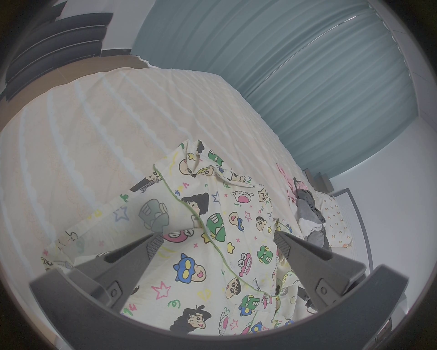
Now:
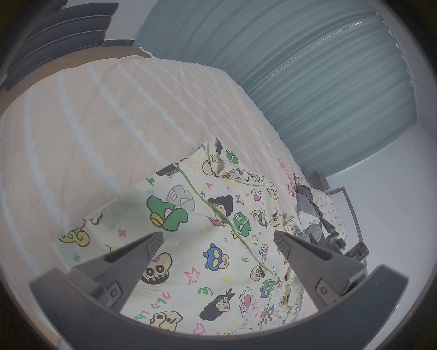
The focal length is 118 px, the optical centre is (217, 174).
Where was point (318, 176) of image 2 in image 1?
[321, 178]
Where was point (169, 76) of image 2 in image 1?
[156, 86]
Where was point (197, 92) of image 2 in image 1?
[184, 100]
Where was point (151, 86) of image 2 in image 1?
[135, 98]
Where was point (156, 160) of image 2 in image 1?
[133, 175]
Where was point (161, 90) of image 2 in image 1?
[145, 101]
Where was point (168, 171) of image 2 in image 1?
[142, 185]
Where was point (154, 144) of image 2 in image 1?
[131, 159]
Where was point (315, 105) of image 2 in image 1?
[314, 105]
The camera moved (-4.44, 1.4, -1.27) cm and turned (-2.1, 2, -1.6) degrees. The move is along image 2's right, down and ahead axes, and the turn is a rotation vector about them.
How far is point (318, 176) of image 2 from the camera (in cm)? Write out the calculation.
Match in image 1: (321, 178)
Lens distortion: too large to triangulate
Depth ~ 146.8 cm
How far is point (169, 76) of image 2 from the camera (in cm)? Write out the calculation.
Match in image 1: (156, 86)
Lens distortion: too large to triangulate
Depth ~ 28.4 cm
